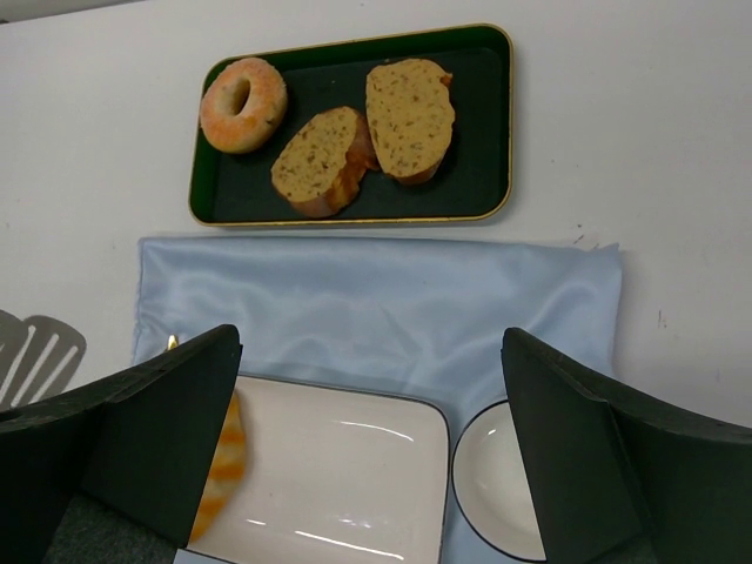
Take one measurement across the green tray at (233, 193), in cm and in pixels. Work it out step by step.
Real size ~ 17.9 cm
Edges: (348, 42), (353, 223)
Size in the image = sqrt((353 - 348)**2 + (223 - 42)**2) = 181 px
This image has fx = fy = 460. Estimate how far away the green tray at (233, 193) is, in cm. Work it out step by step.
Distance from the camera = focal length * real size / size in the image = 460 * 17.9 / 181 = 45.5 cm
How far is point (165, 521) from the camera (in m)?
0.104
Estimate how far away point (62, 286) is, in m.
0.515
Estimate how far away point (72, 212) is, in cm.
53.0
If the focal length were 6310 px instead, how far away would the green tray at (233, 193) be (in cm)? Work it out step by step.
Distance from the camera = focal length * real size / size in the image = 6310 * 17.9 / 181 = 624.0 cm
